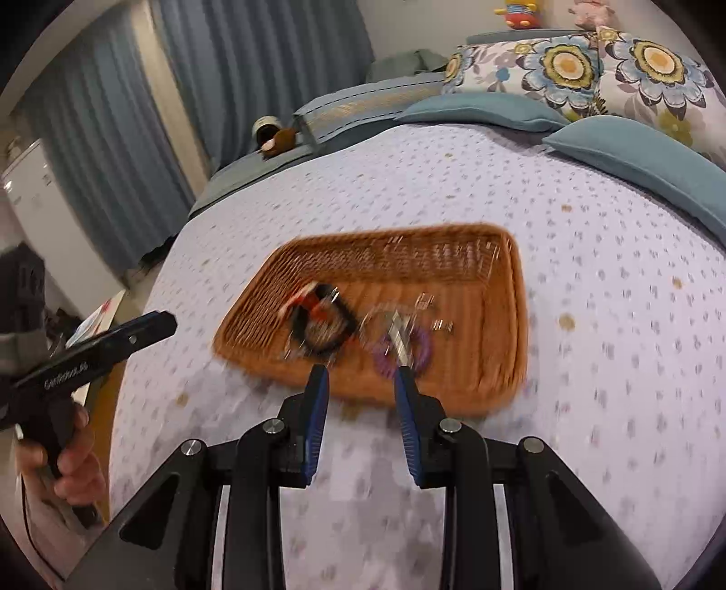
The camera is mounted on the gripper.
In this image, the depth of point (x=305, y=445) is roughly 2.9 inches.
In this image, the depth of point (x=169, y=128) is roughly 54.7 inches.
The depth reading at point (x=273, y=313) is 12.9 inches.
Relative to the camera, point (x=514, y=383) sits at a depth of 5.7 inches.
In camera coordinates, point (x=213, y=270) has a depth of 19.6 inches.
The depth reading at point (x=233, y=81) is 57.3 inches.
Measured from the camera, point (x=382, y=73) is 59.4 inches away.
